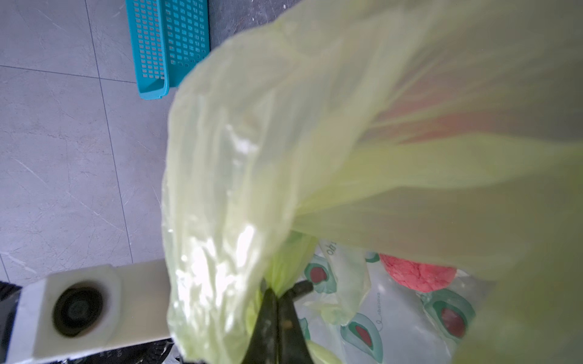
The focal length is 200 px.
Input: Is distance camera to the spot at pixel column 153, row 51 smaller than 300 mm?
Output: no
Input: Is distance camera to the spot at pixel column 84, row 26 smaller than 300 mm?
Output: no
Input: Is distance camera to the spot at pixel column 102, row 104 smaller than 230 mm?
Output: no
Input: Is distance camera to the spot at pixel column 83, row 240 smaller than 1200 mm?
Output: yes
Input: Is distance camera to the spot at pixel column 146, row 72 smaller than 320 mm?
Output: no
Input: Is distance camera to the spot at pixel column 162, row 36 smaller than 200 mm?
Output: no
